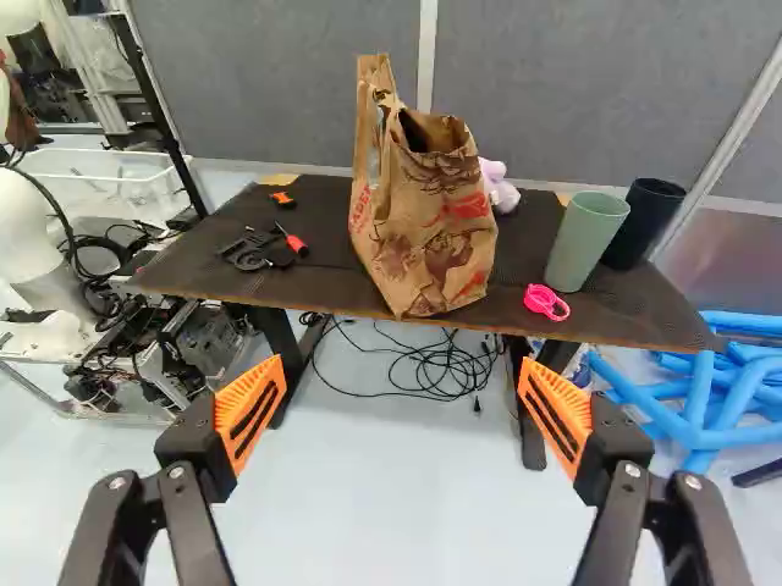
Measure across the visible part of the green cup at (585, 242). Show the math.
Real span ≈ 8.3 cm
Endpoints: (560, 226), (602, 253)
Span in pixels = √((602 − 560)² + (253 − 226)²) = 50 px
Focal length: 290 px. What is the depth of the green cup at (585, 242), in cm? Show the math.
Distance = focal length × real span / span in pixels = 290 × 8.3 / 50 = 48.1 cm
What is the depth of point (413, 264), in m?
0.500
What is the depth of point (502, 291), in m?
0.571
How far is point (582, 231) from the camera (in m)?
0.481
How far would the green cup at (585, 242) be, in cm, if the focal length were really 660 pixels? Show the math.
Distance = focal length × real span / span in pixels = 660 × 8.3 / 50 = 109.6 cm
